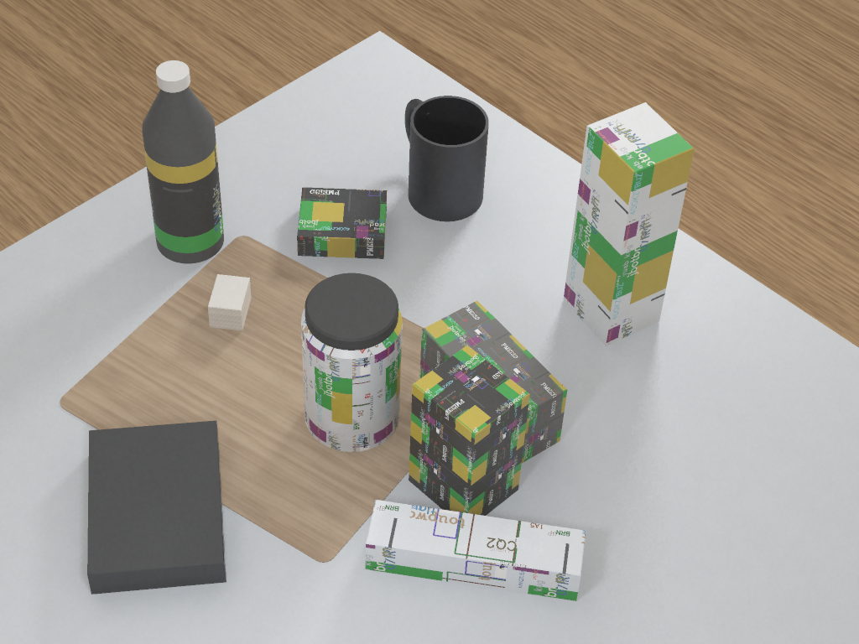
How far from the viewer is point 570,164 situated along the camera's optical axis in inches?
68.96

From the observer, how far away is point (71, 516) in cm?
142.6

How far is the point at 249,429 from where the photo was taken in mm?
1496

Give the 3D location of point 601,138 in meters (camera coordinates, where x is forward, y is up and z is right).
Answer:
(1.440, 0.160, 0.150)

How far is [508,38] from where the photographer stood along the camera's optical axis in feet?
10.076

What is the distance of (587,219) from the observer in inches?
59.65

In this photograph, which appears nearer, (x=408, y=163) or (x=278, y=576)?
(x=278, y=576)

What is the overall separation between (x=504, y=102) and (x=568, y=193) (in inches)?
49.26

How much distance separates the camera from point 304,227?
5.363ft

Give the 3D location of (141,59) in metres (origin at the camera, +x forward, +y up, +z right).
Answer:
(2.993, 0.475, -0.523)

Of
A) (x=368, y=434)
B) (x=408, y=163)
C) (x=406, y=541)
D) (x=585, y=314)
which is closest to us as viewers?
(x=406, y=541)

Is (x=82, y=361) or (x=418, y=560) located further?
(x=82, y=361)

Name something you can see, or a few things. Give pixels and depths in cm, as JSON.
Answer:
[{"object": "jar", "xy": [351, 361], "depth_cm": 138.4}, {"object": "box", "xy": [154, 507], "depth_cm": 139.7}]

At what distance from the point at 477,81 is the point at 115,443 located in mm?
1672

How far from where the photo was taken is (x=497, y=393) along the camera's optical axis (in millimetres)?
1361

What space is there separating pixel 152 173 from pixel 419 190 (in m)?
0.275

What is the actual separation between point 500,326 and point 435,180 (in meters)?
0.222

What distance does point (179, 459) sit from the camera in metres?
1.433
